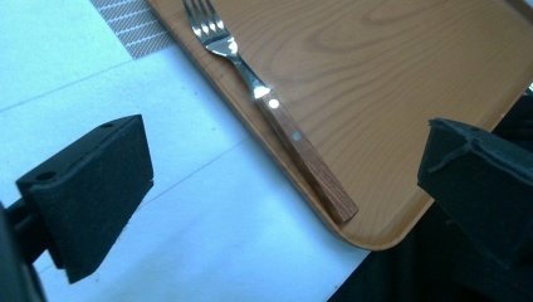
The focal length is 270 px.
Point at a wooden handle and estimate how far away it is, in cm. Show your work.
Position in the image: (337, 203)
Endpoints: (266, 94), (349, 219)
Size in the image = √((349 − 266)² + (219 − 94)²) = 150 px
Actual size ≈ 10.3 cm
Distance from the camera = focal length × actual size / size in the image = 270 × 10.3 / 150 = 18.5 cm
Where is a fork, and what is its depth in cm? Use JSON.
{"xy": [216, 40], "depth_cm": 20.5}
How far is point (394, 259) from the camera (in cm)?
17.7
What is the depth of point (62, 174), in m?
0.056
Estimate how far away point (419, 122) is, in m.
0.225
